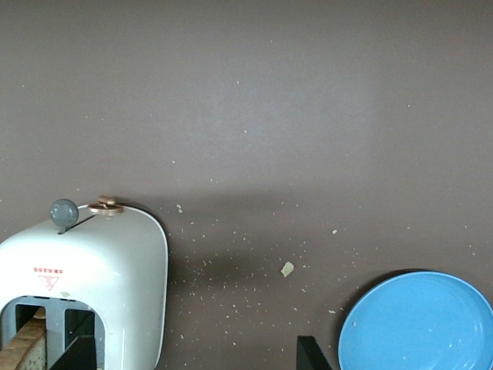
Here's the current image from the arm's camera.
Please estimate the fingertips' distance from the plate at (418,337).
Options: 0.401 m | 0.238 m
0.401 m
